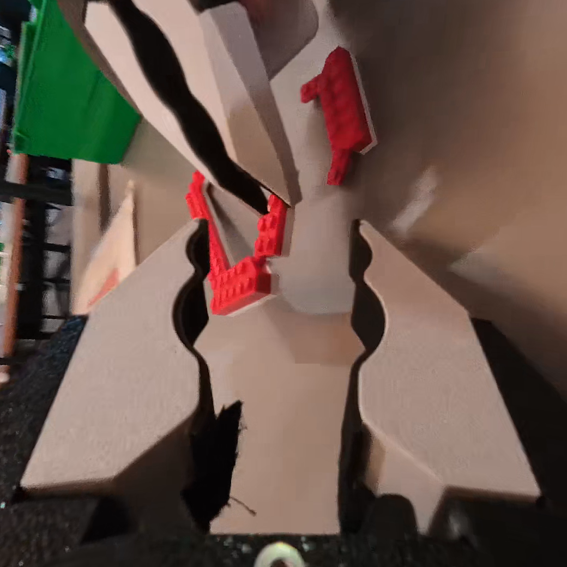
The spot at pixel 236,273 is how far from the camera? Answer in m.
Answer:
0.170 meters
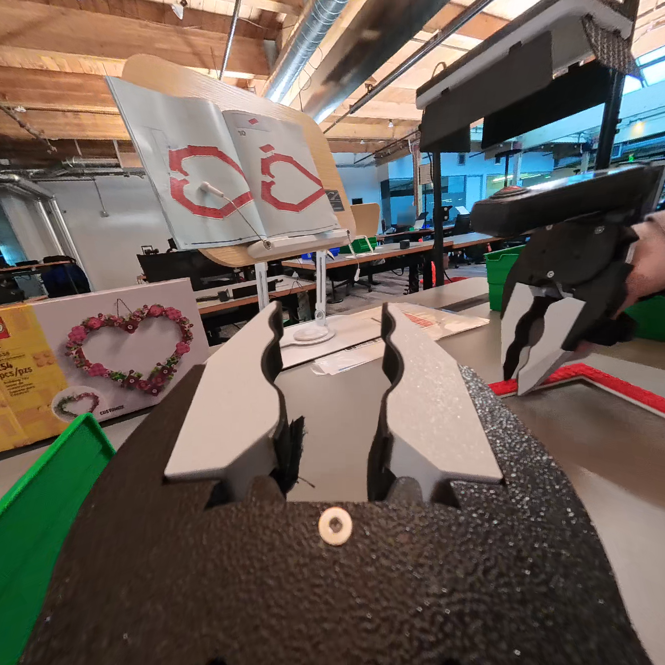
The spot at pixel 662,129 is how far from the camera? Answer in m.
Answer:
4.771 meters
